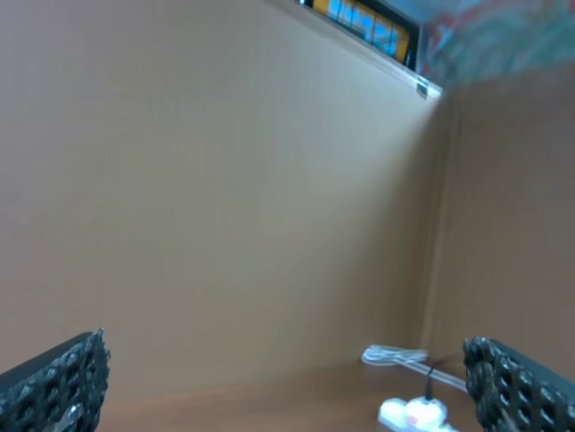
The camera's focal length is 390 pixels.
distance from camera to the spot at pixel column 24, row 45 = 0.523 m
the spot at pixel column 442, row 283 z-depth = 1.073 m
the spot at pixel column 198, row 196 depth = 0.689 m
the spot at pixel column 442, row 283–the spot at pixel column 147, row 123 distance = 0.863 m
